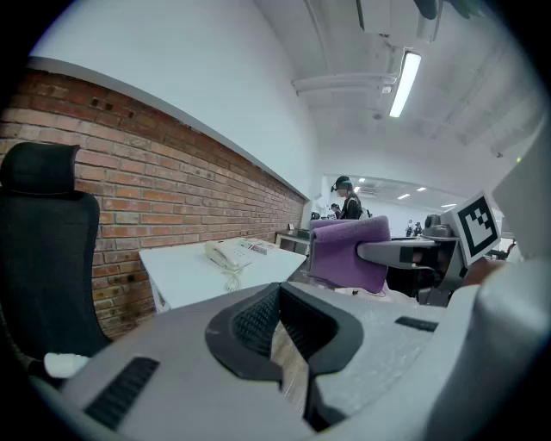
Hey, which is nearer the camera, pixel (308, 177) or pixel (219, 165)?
pixel (219, 165)
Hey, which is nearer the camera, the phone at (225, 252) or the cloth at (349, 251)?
the cloth
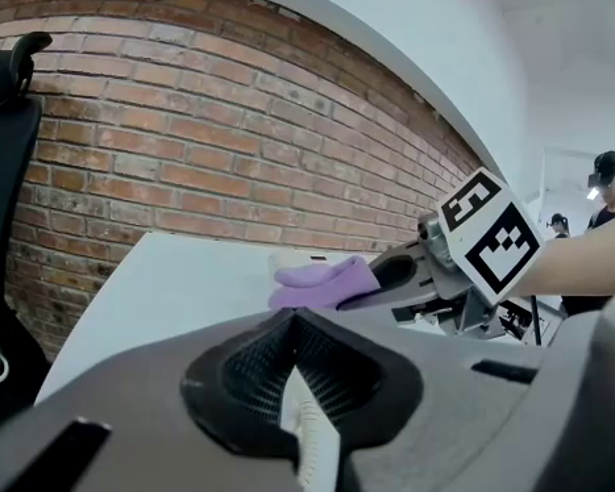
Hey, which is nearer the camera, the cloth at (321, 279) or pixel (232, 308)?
the cloth at (321, 279)
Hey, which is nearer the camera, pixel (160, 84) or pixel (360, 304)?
pixel (360, 304)
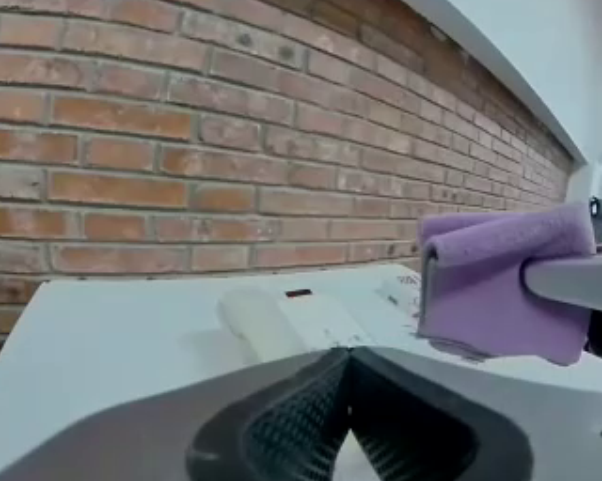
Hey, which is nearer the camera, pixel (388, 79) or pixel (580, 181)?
pixel (388, 79)
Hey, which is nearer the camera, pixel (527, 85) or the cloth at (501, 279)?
the cloth at (501, 279)
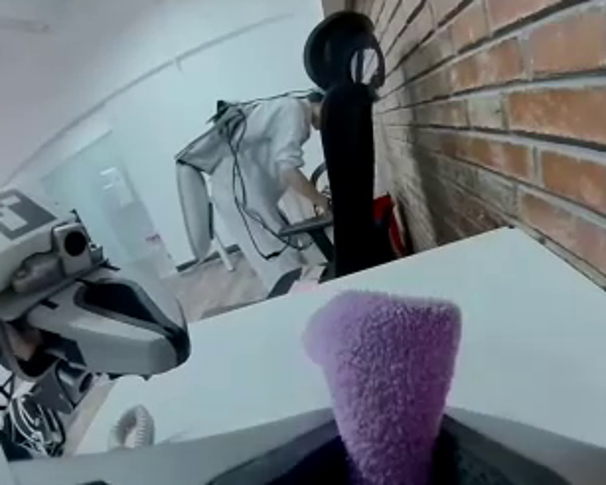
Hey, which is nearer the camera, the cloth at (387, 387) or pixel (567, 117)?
the cloth at (387, 387)
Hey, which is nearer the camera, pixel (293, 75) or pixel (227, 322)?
pixel (227, 322)
